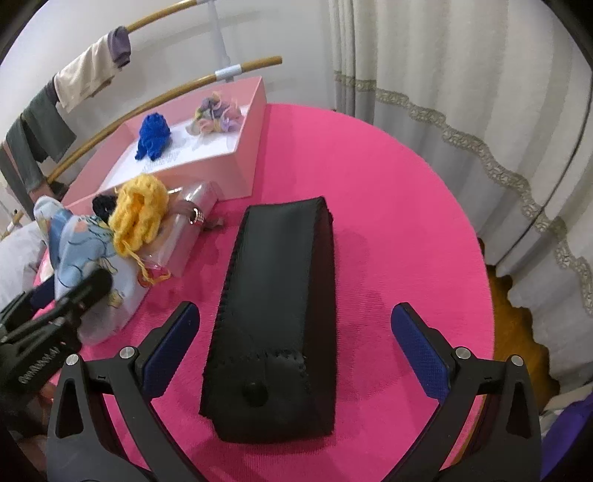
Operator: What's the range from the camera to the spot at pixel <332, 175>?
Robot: 8.0in
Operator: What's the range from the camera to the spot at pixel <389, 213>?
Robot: 6.7in
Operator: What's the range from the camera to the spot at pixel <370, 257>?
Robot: 5.9in
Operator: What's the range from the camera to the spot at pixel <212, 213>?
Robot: 7.6in
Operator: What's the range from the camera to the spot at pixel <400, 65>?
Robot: 31.4in
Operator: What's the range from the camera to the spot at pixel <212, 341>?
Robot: 4.1in
